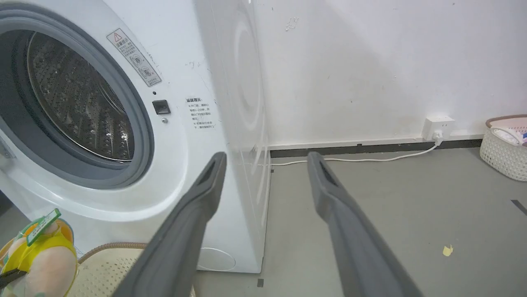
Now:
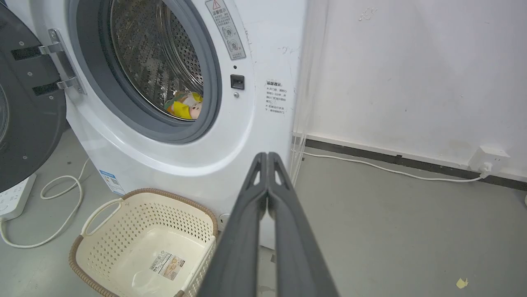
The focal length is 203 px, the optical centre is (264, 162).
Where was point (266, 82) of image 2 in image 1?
[186, 100]
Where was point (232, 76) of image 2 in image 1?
[154, 102]
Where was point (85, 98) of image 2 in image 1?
[15, 162]
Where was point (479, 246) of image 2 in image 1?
[455, 209]
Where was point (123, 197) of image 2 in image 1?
[79, 261]
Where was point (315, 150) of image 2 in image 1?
[283, 159]
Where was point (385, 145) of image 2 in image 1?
[343, 138]
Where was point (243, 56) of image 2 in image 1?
[159, 80]
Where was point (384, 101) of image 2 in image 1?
[329, 98]
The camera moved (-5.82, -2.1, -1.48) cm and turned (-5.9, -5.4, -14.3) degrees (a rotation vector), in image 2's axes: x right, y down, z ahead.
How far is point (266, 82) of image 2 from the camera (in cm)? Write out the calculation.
Match in image 1: (186, 100)
Lens distortion: small
Without the rotation = (186, 100) rotated by (5.9, 5.4, 14.3) degrees = (225, 63)
Parallax in x = 225 - 266 = -41 px
Pixels from centre = 225 - 264 = -39 px
Depth = (focal length · move right - pixels from centre · move ahead) / parallax = (203 · (-5.82) - (-39) · (-1.48)) / (-41) = (-1181.46 - 57.72) / (-41) = -1239.18 / (-41) = 30.2 cm
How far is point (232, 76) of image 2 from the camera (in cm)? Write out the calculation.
Match in image 1: (154, 102)
Lens distortion: small
Without the rotation = (154, 102) rotated by (5.9, 5.4, 14.3) degrees = (194, 58)
Parallax in x = 194 - 232 = -38 px
Pixels from centre = 194 - 264 = -70 px
Depth = (focal length · move right - pixels from centre · move ahead) / parallax = (203 · (-5.82) - (-70) · (-1.48)) / (-38) = (-1181.46 - 103.6) / (-38) = -1285.06 / (-38) = 33.8 cm
